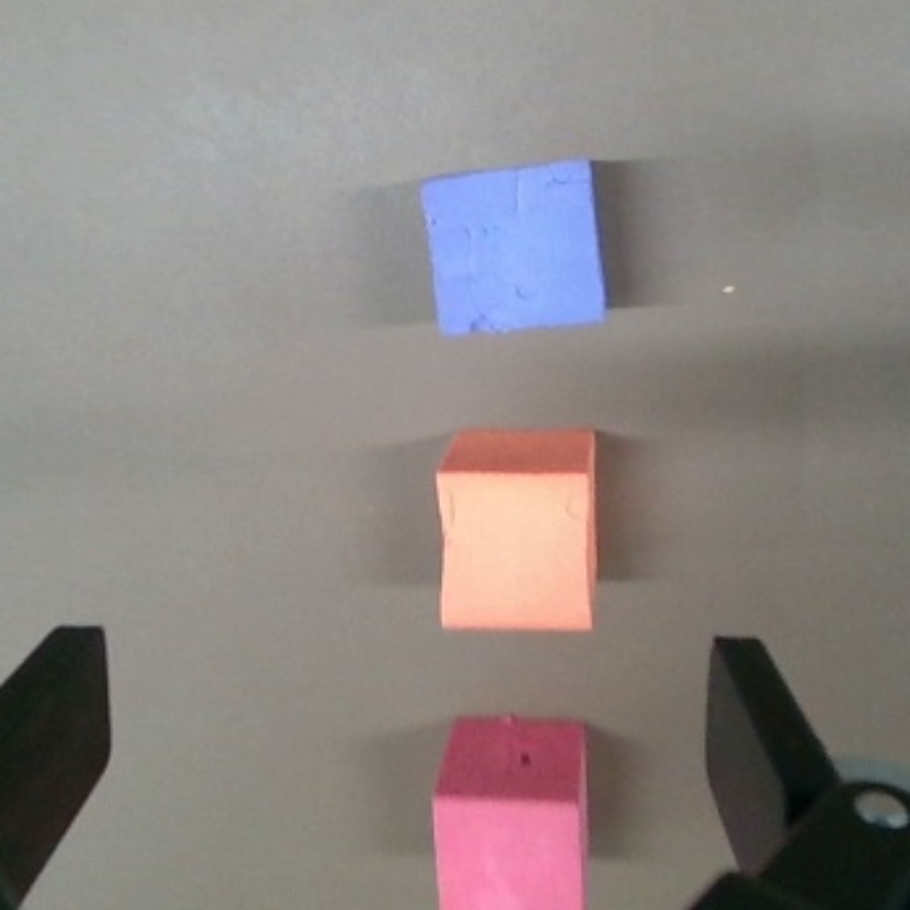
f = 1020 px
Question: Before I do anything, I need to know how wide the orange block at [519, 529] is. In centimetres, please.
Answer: 5.9

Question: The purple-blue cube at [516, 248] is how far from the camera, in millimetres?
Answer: 370

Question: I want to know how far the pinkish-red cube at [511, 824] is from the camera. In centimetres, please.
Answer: 41.0

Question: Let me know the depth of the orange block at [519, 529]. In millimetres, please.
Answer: 385

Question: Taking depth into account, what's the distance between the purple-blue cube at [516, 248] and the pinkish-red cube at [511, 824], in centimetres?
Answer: 23.4

